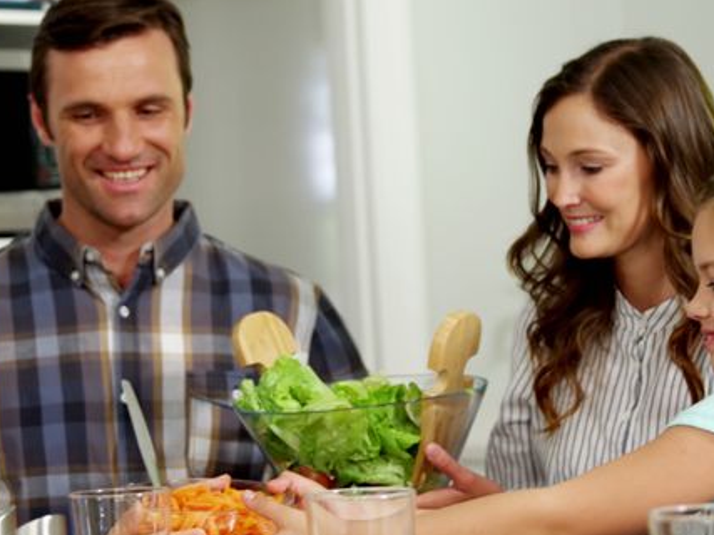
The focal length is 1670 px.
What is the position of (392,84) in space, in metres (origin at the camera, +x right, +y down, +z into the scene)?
(0.06, -0.33, 2.96)

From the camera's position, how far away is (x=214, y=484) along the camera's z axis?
1.47 meters

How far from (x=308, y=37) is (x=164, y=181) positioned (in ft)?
2.90

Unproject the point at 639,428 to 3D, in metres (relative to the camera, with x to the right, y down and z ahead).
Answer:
(0.33, 0.19, 1.95)

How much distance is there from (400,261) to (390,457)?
135cm

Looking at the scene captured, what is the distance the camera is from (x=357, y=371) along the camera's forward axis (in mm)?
2425

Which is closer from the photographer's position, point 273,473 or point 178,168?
point 273,473

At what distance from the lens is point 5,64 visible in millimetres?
2974

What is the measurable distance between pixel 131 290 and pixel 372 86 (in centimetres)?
78

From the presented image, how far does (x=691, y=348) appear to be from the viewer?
193 centimetres

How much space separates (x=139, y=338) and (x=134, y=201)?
0.64 ft

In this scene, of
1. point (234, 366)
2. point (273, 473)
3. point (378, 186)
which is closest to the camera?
point (273, 473)

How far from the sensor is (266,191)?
11.0 ft

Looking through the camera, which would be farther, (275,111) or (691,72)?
(275,111)

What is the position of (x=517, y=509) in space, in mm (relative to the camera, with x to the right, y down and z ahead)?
(143, 215, 1491)

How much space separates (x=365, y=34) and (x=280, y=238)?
1.75 ft

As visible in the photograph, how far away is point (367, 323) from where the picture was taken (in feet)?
9.85

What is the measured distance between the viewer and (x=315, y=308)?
2.43 m

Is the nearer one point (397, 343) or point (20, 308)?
point (20, 308)

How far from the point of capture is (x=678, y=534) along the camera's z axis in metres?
1.04

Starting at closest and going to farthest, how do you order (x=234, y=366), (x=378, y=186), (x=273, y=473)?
1. (x=273, y=473)
2. (x=234, y=366)
3. (x=378, y=186)

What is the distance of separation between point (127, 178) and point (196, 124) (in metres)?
1.09

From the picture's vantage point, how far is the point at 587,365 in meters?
2.05
